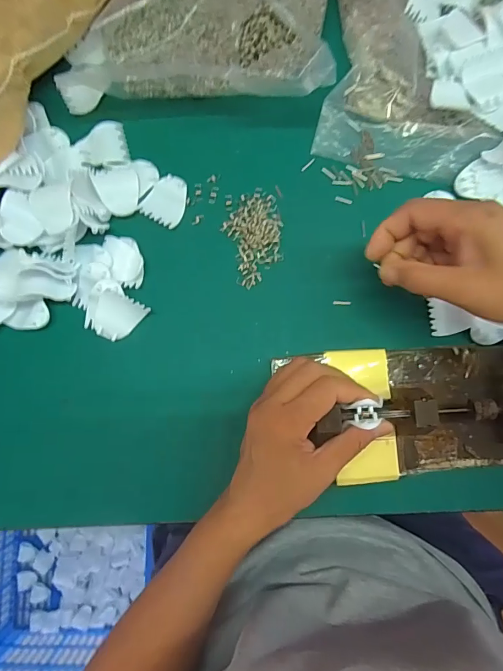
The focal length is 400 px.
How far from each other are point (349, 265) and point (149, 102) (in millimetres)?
246

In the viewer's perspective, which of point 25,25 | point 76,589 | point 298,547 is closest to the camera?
point 25,25

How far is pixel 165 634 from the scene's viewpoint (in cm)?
28.0

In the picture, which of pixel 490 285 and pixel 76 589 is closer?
pixel 490 285

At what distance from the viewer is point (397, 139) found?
365mm

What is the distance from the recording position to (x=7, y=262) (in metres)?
0.346

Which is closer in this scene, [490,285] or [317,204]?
[490,285]

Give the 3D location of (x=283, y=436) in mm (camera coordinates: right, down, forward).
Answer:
(21, 67, 262)

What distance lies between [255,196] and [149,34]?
0.173 m

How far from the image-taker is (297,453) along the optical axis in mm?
270

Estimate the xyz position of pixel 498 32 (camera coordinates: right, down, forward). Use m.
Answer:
(0.213, -0.261, 0.343)

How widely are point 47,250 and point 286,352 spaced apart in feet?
0.757

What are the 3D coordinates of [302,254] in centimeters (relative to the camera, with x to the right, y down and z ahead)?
(4.6, -7.3, 35.8)

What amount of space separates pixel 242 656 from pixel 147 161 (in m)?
0.391

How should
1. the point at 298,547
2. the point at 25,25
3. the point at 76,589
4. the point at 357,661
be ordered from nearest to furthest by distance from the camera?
the point at 357,661 < the point at 25,25 < the point at 298,547 < the point at 76,589

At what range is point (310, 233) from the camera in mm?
359

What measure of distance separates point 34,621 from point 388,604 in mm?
983

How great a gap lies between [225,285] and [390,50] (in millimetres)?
272

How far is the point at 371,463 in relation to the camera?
1.068ft

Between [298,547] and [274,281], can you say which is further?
[298,547]

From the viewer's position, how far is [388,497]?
0.403 metres

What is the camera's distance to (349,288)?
354 millimetres

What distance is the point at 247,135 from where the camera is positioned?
0.372 meters
